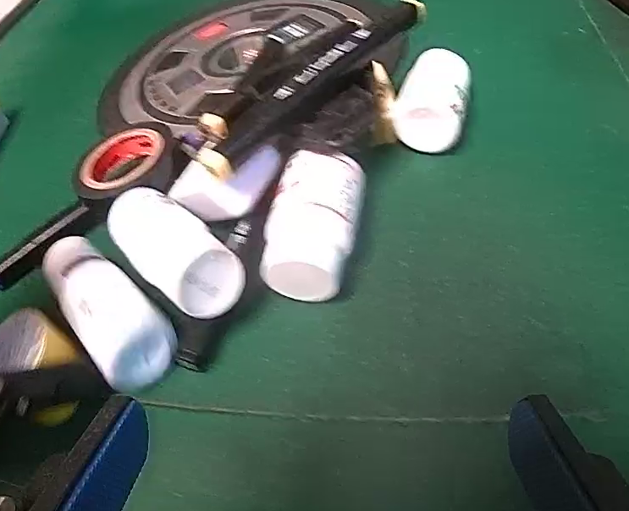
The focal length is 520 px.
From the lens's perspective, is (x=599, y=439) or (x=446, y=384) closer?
(x=599, y=439)

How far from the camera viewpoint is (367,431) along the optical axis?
0.180m

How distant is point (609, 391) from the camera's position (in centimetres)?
16.2

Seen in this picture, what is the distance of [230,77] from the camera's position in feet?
1.116

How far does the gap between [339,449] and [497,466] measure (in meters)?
0.057

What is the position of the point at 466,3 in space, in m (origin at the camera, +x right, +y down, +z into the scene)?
(0.115, -0.192, 0.351)

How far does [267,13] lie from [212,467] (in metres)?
0.348

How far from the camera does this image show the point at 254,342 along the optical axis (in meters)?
0.212

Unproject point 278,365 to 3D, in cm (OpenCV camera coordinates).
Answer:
(-1.4, 4.4, 20.3)

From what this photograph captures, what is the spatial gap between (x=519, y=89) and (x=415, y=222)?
0.119 meters

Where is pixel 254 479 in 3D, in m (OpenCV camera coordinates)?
(-0.022, 0.081, 0.177)

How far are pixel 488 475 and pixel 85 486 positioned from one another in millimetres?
132

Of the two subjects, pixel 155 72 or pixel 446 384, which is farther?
pixel 155 72

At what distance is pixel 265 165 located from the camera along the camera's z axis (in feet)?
0.733

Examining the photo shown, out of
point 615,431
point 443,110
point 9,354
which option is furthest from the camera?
point 443,110

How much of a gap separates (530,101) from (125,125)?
0.260 m

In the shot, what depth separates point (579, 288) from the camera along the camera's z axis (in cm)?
19.0

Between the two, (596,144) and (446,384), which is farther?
(596,144)

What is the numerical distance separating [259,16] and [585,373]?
0.358m

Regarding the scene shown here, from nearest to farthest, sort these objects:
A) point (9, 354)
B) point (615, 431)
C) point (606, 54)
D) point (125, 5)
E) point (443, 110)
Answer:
point (615, 431), point (9, 354), point (443, 110), point (606, 54), point (125, 5)

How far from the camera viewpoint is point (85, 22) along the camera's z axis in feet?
1.614

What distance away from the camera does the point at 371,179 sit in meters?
0.252

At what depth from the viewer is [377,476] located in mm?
168
